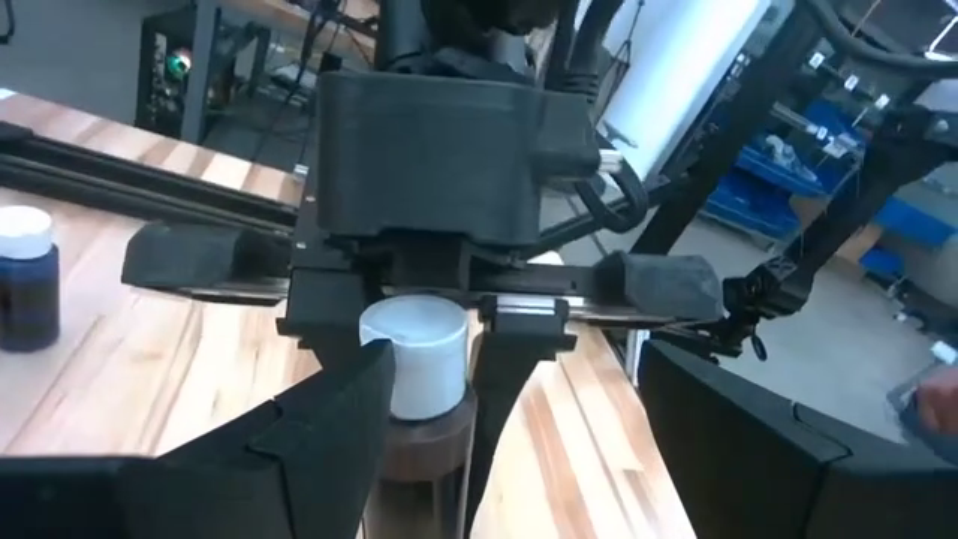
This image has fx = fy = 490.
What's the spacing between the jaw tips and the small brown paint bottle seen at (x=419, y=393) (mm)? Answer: About 26 mm
